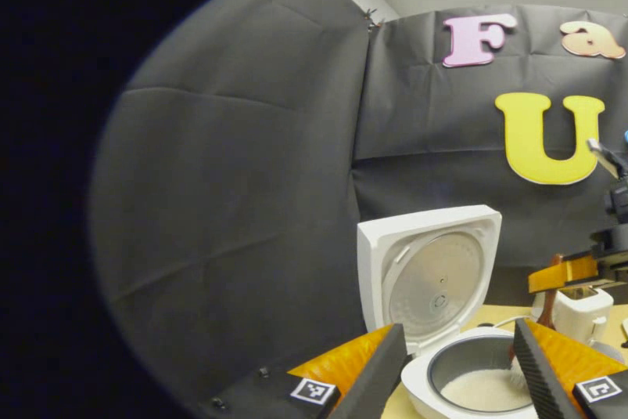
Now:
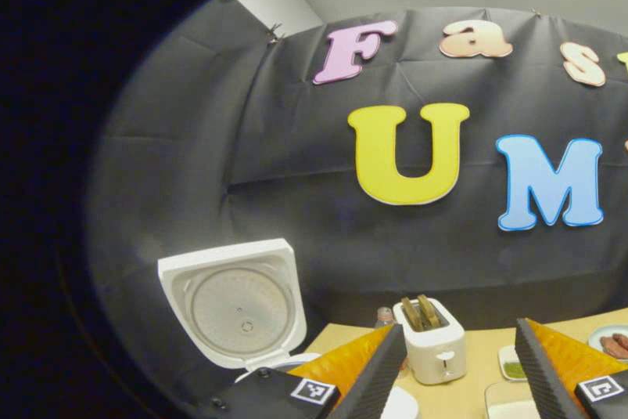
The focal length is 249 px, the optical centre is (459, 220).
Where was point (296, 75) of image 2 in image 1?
[419, 57]
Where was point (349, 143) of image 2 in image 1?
[496, 125]
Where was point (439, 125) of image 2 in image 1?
[580, 115]
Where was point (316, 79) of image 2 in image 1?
[446, 62]
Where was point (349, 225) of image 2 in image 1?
[496, 202]
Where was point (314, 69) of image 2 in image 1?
[439, 53]
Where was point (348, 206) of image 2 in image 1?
[489, 183]
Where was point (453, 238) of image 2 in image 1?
[592, 218]
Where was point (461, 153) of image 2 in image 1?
[600, 141]
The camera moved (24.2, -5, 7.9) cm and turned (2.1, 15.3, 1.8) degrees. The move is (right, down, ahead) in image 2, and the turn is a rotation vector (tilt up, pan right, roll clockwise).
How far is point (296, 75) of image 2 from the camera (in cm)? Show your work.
Match in image 1: (419, 57)
Lens distortion: too large to triangulate
Estimated depth ≈ 62.1 cm
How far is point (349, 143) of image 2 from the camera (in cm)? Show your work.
Match in image 1: (496, 125)
Lens distortion: too large to triangulate
Estimated depth ≈ 67.0 cm
